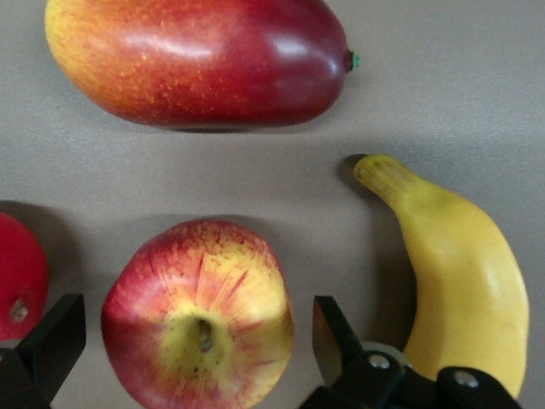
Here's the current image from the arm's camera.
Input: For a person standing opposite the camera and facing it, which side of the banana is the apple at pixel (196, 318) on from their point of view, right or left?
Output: right
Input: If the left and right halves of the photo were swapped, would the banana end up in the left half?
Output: yes
